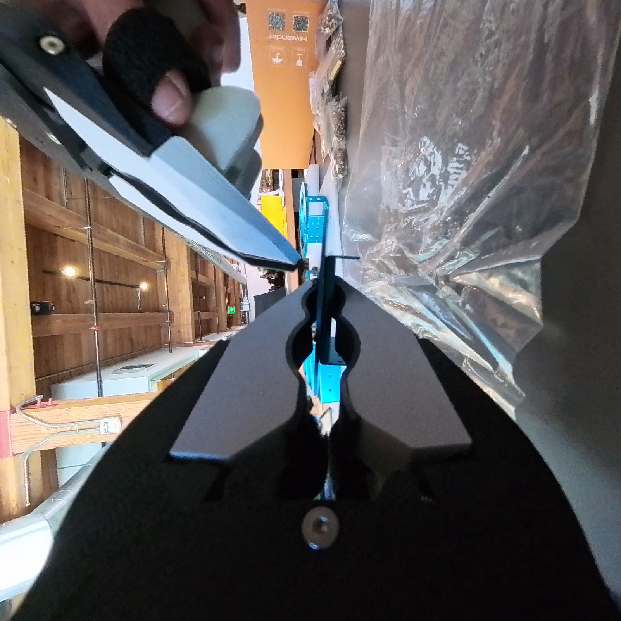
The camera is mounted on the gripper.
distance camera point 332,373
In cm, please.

37.4

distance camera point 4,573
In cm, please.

207.9

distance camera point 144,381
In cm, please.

390.1

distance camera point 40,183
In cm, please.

382.7

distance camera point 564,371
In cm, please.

8.2

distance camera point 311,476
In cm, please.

12.9

